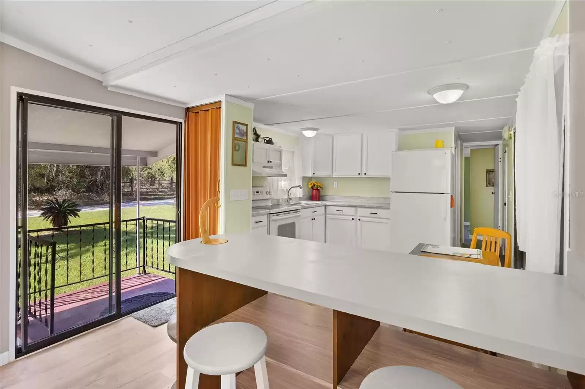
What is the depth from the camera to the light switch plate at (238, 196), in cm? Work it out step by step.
Edges: (229, 195), (248, 194)
Physical size across the line of sight ~ 21.6 cm
Size in pixels = sqrt((248 - 229)**2 + (195 - 194)**2) = 19 px
Focal length ~ 300 px
Depth = focal length * physical size / size in pixels = 300 * 21.6 / 19 = 341.1 cm
